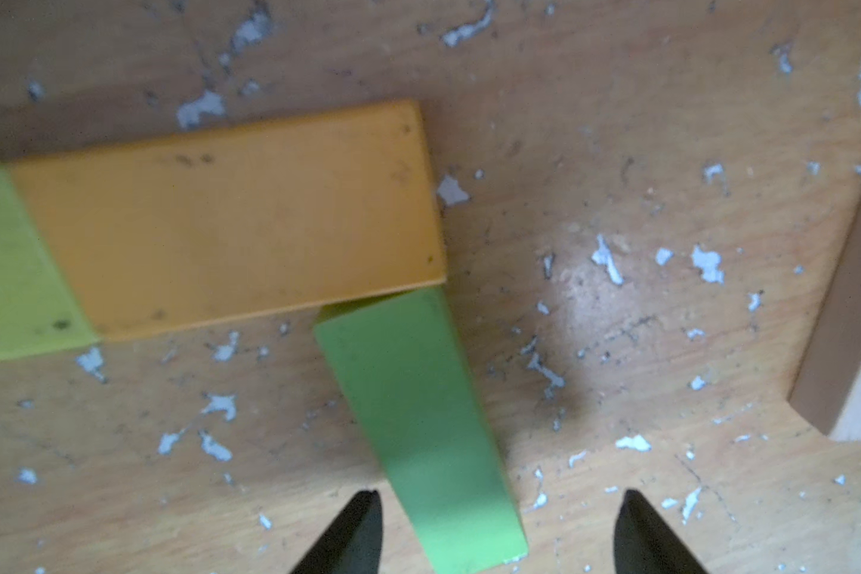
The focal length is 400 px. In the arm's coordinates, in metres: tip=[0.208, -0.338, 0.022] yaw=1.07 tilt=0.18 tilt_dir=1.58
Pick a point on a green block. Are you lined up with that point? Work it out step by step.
Green block: pixel (425, 429)
Spot straight below the gripper: (490, 510)
Offset right in the picture ≈ -0.014 m
Offset up in the picture ≈ 0.024 m
Picture right, in the arm's axes = (cos(yaw), sin(yaw)) = (cos(1.07), sin(1.07)) = (0.480, 0.877)
Picture up, in the arm's axes = (-sin(yaw), cos(yaw)) = (-0.877, 0.480)
Move = offset right × picture right + offset up × picture up = -0.014 × (0.480, 0.877) + 0.024 × (-0.877, 0.480) = (-0.028, -0.001) m
Target = tip + move = (0.208, -0.338) + (-0.028, -0.001) = (0.180, -0.339) m
Length of the move = √((-0.028)² + (-0.001)²) = 0.028 m
Lined up (within 0.02 m)? 0.028 ≥ 0.02, so no
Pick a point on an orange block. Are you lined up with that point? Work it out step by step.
Orange block: pixel (232, 219)
Spot straight below the gripper: (490, 510)
Offset right in the picture ≈ -0.042 m
Offset up in the picture ≈ 0.067 m
Picture right, in the arm's axes = (cos(yaw), sin(yaw)) = (cos(1.07), sin(1.07)) = (0.480, 0.877)
Picture up, in the arm's axes = (-sin(yaw), cos(yaw)) = (-0.877, 0.480)
Move = offset right × picture right + offset up × picture up = -0.042 × (0.480, 0.877) + 0.067 × (-0.877, 0.480) = (-0.079, -0.005) m
Target = tip + move = (0.208, -0.338) + (-0.079, -0.005) = (0.129, -0.343) m
Length of the move = √((-0.079)² + (-0.005)²) = 0.079 m
Lined up (within 0.02 m)? 0.079 ≥ 0.02, so no
